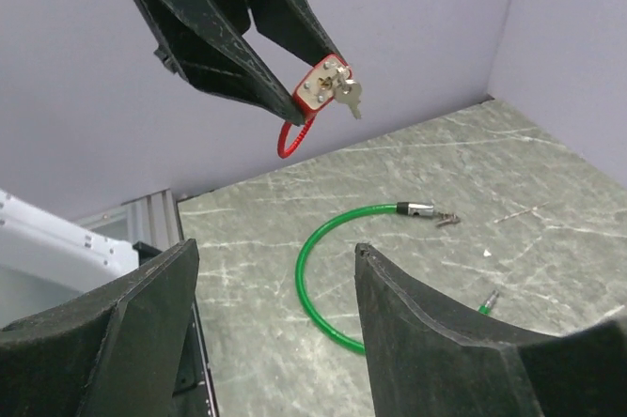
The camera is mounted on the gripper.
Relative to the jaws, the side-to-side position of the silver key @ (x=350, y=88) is four centimetres to the right.
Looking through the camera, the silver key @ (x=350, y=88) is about twenty-one centimetres away.
